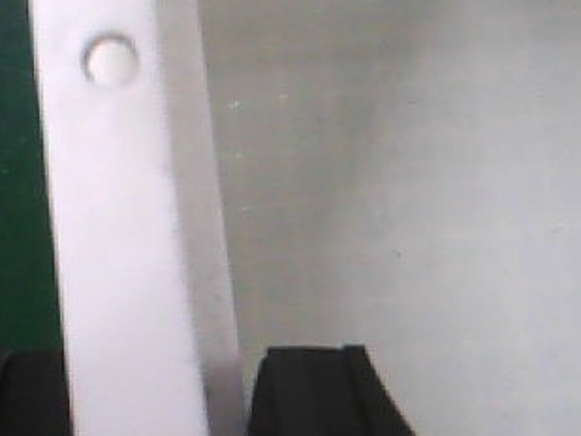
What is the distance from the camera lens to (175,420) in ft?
0.305

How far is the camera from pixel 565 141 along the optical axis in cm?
33.2

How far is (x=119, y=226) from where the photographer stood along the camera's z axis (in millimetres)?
100

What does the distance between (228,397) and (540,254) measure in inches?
9.49

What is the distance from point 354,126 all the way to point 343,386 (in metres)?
0.233

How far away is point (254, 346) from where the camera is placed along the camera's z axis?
12.14 inches

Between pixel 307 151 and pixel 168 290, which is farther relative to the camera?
pixel 307 151

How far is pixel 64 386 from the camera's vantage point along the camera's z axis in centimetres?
9.5

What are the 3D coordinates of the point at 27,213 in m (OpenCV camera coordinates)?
(-0.093, -0.002, 0.323)

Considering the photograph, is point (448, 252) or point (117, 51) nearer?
point (117, 51)

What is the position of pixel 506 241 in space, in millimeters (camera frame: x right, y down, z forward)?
(72, 8, 325)

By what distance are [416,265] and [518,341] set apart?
0.040m

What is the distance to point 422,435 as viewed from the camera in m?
0.309

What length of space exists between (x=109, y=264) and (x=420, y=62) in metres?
0.248

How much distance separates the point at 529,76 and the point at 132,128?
256mm

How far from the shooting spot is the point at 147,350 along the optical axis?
9.5 cm

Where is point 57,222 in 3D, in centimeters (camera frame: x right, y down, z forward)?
(-2.5, 0.1, 9.8)

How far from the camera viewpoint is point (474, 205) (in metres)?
0.325

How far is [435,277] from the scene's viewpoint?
0.320 meters

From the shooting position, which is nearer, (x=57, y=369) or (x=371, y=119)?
(x=57, y=369)

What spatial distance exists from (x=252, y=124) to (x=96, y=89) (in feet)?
0.725
